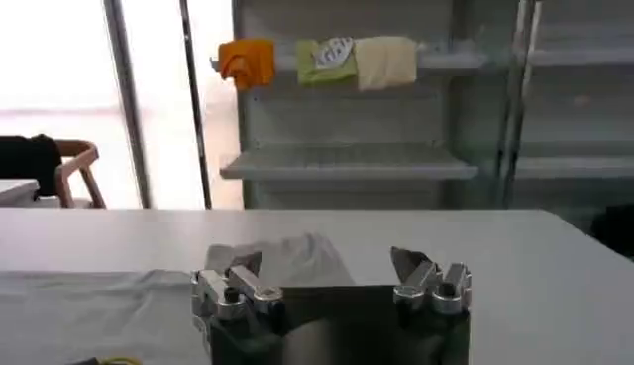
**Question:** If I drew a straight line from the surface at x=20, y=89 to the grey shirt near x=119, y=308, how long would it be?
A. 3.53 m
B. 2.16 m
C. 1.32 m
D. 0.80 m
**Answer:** B. 2.16 m

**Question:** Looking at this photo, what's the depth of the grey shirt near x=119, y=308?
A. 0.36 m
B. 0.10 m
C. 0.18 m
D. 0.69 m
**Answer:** A. 0.36 m

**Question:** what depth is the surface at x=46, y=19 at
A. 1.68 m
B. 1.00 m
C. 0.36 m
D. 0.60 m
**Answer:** A. 1.68 m

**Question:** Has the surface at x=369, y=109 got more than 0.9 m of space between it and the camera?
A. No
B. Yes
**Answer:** B. Yes

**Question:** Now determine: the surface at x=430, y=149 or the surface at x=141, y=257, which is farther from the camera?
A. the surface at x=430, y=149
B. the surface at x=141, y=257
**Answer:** A. the surface at x=430, y=149

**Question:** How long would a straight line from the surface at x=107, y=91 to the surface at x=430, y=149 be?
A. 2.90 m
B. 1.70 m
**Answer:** B. 1.70 m

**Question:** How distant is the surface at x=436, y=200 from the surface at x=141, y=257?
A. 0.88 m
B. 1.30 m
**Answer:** B. 1.30 m

